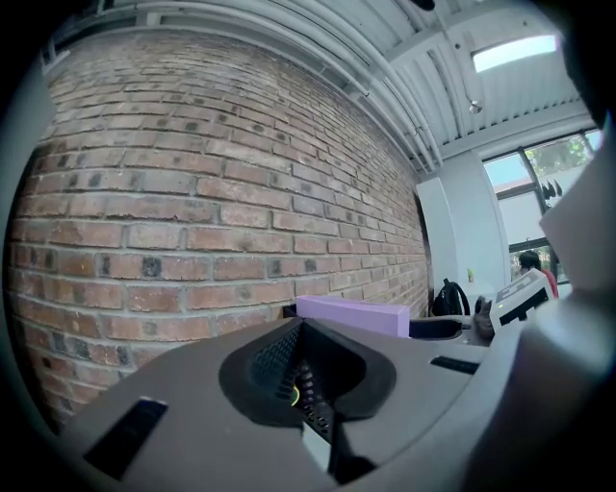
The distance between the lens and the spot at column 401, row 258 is 32.0 inches.
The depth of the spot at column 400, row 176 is 46.5 inches.
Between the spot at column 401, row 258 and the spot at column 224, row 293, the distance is 37.0 inches.
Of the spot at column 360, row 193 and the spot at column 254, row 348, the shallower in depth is the spot at column 254, row 348.
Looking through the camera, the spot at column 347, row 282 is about 18.9 inches away.
